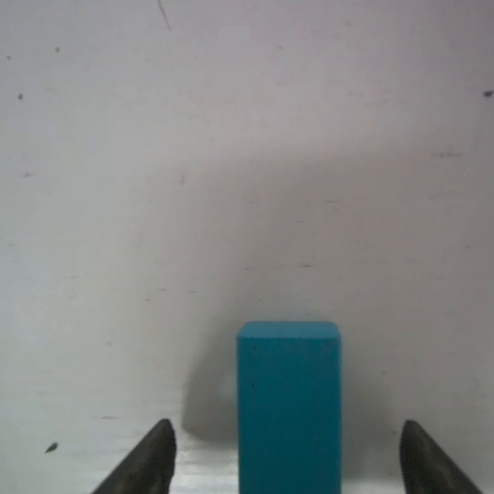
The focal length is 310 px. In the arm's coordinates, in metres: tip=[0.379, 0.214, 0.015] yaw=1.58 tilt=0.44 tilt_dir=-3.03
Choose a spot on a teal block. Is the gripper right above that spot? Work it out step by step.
Teal block: at (289, 417)
Going straight down, the gripper lands at: (282, 438)
Offset right in the image ~ 0.002 m
Offset up in the image ~ 0.010 m
Image right, in the arm's axes = (cos(yaw), sin(yaw)) = (cos(1.58), sin(1.58)) = (-0.009, 1.000)
Image up, in the arm's axes = (-sin(yaw), cos(yaw)) = (-1.000, -0.009)
Move = offset right * image right + offset up * image up = 0.002 * (-0.009, 1.000) + 0.010 * (-1.000, -0.009) = (-0.010, 0.002) m
Target = tip + move = (0.379, 0.214) + (-0.010, 0.002) = (0.369, 0.216) m
Length of the move = sqrt((-0.010)**2 + 0.002**2) = 0.010 m
Lined up (within 0.02 m)? 0.010 < 0.02, so yes
